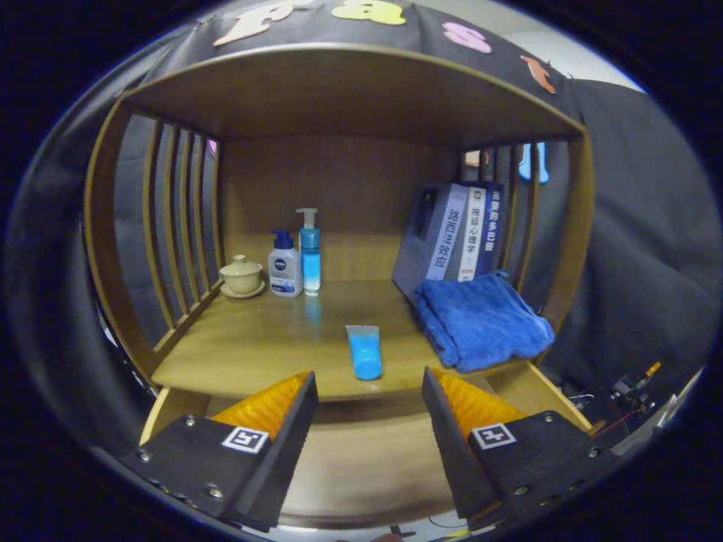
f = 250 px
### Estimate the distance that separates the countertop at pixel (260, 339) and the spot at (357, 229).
Straight line: 32.7cm.

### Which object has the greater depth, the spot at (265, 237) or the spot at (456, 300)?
The spot at (265, 237) is further.

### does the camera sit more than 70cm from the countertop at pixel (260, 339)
No.

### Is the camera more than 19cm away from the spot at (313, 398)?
No.

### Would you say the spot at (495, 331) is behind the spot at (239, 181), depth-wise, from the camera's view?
No.

